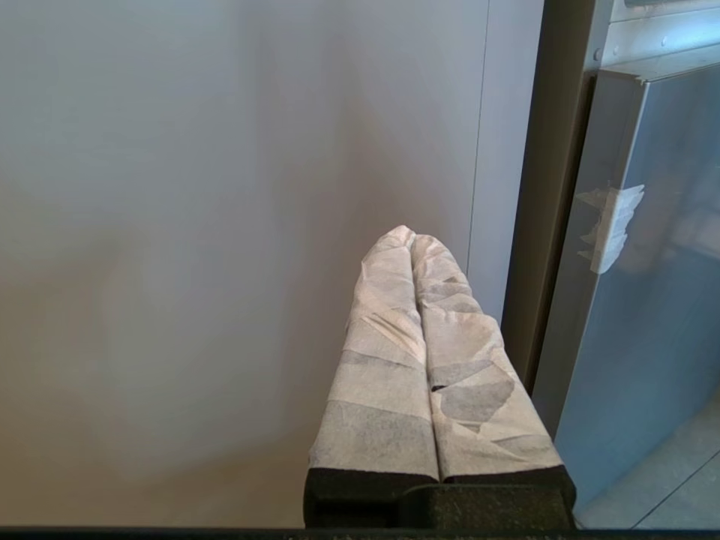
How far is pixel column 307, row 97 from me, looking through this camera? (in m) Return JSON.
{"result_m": 0.347}

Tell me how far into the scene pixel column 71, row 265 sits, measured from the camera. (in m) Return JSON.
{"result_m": 0.312}

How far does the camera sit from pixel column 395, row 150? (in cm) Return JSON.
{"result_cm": 41.0}

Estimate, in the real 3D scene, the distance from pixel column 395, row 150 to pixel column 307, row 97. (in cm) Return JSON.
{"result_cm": 9.5}

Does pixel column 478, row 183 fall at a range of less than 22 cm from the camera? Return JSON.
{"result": false}

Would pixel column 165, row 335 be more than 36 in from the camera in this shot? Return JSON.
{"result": false}

